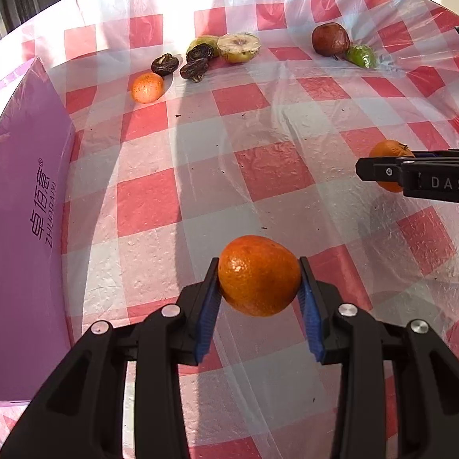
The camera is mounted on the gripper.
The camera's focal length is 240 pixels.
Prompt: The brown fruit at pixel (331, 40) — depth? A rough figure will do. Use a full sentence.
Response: The brown fruit at pixel (331, 40) appears at a camera distance of 31 centimetres.

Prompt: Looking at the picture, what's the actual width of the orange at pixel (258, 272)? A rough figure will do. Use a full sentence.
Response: A grasp on the orange at pixel (258, 272) requires a jaw opening of about 4 centimetres.

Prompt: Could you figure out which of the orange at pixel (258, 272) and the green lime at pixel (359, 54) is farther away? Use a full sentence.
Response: Of the orange at pixel (258, 272) and the green lime at pixel (359, 54), the more distant from the viewpoint is the green lime.

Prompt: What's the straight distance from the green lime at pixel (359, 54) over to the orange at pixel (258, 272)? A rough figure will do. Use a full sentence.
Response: distance from the green lime at pixel (359, 54) to the orange at pixel (258, 272) is roughly 39 centimetres

